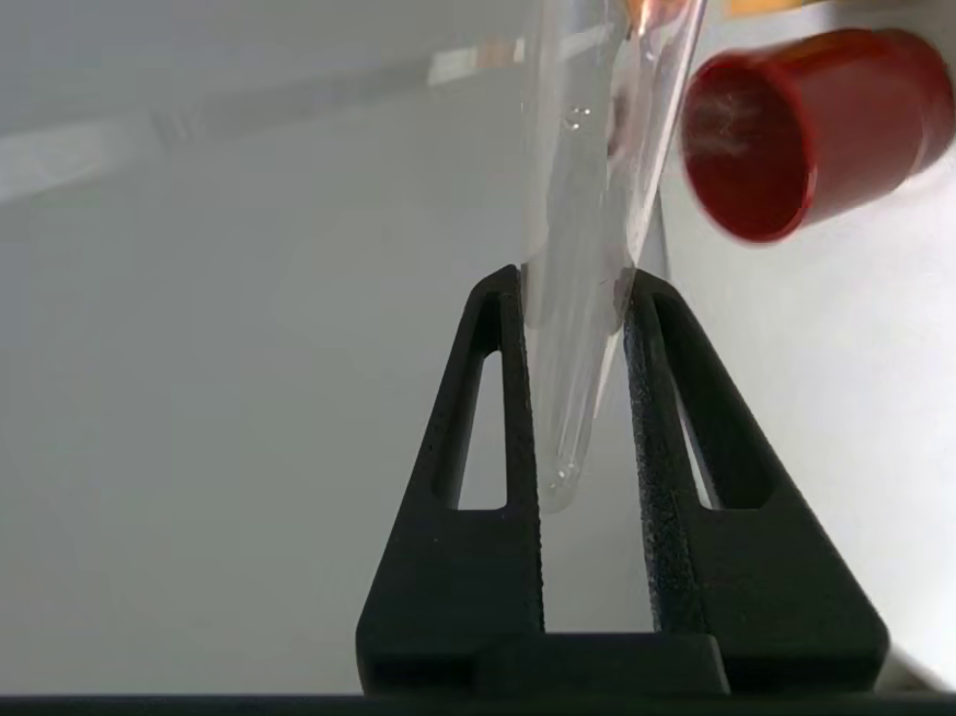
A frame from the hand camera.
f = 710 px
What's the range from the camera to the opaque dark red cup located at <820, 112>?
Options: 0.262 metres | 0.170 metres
0.262 metres

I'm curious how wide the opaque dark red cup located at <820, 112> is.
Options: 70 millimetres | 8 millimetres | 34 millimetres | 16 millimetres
70 millimetres

